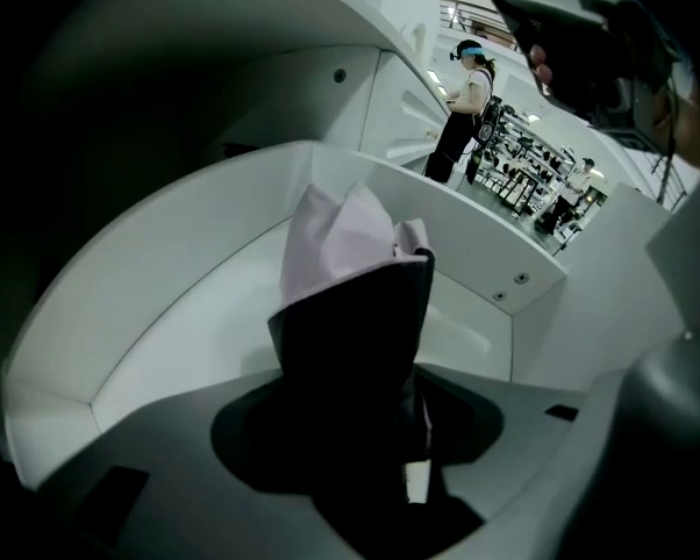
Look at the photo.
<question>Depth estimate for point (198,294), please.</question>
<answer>The camera is 0.123 metres from point (198,294).</answer>
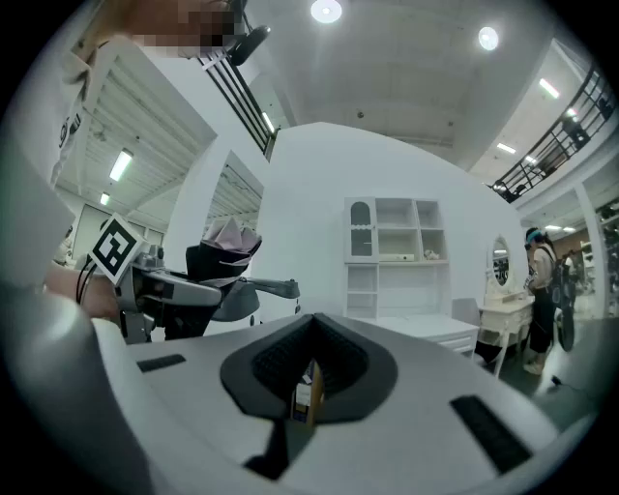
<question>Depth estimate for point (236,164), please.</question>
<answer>The camera is 1.525 metres from point (236,164).</answer>
